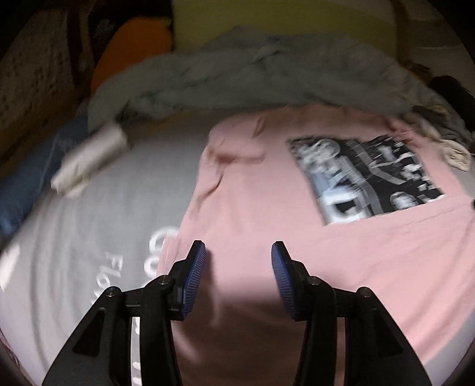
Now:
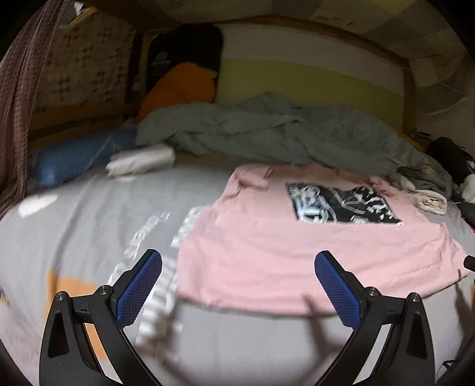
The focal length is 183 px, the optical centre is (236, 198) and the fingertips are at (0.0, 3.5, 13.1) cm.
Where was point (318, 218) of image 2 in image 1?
[353, 210]
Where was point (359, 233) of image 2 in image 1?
[411, 233]
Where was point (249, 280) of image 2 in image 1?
out of view
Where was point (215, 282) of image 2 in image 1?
out of view
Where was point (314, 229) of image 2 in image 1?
[356, 243]
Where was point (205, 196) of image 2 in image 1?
[170, 197]
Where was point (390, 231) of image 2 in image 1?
[440, 217]
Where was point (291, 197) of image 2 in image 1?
[302, 165]
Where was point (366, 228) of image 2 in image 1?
[417, 220]
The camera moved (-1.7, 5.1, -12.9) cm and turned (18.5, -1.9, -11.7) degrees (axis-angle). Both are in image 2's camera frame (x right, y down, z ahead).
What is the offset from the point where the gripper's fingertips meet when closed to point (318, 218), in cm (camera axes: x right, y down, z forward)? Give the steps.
In image 1: (353, 210)
Lens distortion: large, but it has little effect on this depth
Corrected for the turn = (353, 210) rotated by (-18.5, 1.9, 11.7) degrees = (362, 302)
Parallax in y = 302 - 218 = 84 px
Pixels from centre = 302 - 198 = 104 px
Depth = (focal length · move down - pixels from centre · move ahead) / parallax = (183 · 5.1 - 104 · (-12.9)) / 84 = (933.3 - (-1341.6)) / 84 = 2274.9 / 84 = 27.1 cm
Right of the camera ≈ 13.1 cm
Down from the camera ≈ 3.2 cm
Offset = (right, down, depth) - fingertips = (13.1, 3.2, 27.1) - (0.0, 3.5, 13.1) = (13.1, -0.3, 14.0) cm
Is that point where the fingertips would close? no
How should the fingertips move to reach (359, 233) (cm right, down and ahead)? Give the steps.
In image 1: (411, 233)
Lens distortion: too large to triangulate
Depth ≈ 21.6 cm
Right of the camera ≈ 17.6 cm
Down from the camera ≈ 4.9 cm
Offset = (right, down, depth) - fingertips = (17.6, 4.9, 21.6) - (0.0, 3.5, 13.1) = (17.6, 1.4, 8.5) cm
Is that point where the fingertips would close? no
